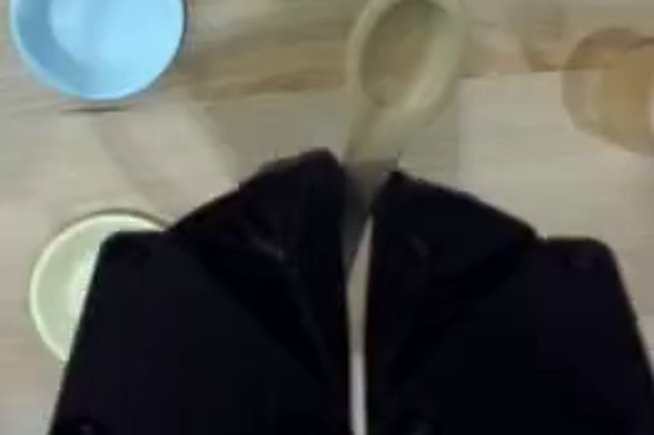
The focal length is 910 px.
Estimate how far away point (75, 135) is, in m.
0.44
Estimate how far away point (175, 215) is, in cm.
45.0
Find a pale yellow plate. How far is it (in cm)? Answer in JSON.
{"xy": [65, 269], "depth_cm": 43.8}
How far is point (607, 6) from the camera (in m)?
0.47
